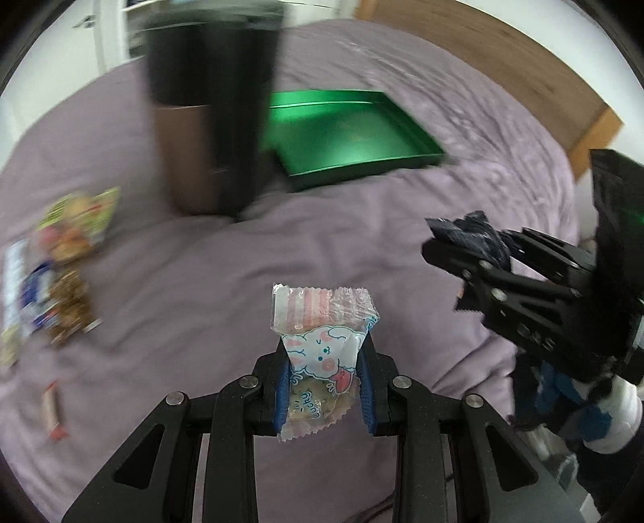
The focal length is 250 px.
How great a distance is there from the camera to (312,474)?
0.428ft

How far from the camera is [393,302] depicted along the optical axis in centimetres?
20.2

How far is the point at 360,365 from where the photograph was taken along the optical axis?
0.090 metres

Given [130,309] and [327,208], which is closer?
[130,309]

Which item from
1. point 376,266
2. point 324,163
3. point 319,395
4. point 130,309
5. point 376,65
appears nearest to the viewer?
point 319,395

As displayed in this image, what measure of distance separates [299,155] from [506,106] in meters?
0.714

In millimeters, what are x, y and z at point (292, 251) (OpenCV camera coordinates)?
(-27, -17, 215)

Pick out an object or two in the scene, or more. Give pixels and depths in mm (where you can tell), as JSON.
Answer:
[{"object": "bed cover", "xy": [201, 281], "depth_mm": 183}, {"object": "wooden headboard", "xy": [523, 68]}, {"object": "small red-and-white candy", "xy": [54, 410]}, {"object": "green tray", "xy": [350, 133], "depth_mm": 363}]

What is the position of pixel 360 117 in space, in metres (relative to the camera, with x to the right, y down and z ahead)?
(0.071, -0.287, 0.397)

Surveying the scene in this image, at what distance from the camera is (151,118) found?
0.477ft

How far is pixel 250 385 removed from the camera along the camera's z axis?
2.91 inches

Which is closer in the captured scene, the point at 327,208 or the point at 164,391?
the point at 164,391

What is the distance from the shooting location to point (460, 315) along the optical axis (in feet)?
0.694

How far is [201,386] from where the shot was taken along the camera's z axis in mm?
143

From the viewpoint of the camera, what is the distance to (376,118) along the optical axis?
41.1cm

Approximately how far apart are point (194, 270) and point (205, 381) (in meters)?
0.090

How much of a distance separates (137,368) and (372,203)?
27.6 cm

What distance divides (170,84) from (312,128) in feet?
0.877
